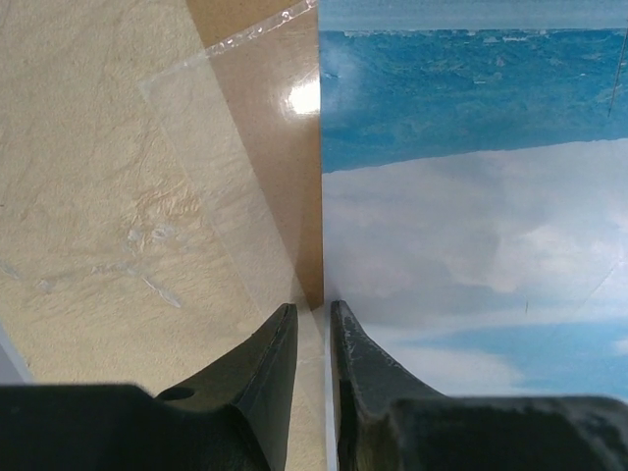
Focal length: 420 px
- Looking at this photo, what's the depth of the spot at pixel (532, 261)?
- Its depth is about 13 centimetres.
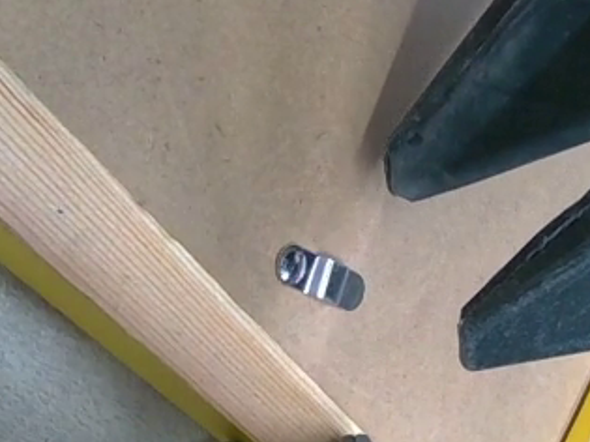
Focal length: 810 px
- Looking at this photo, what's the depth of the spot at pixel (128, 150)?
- Its depth is about 12 centimetres.
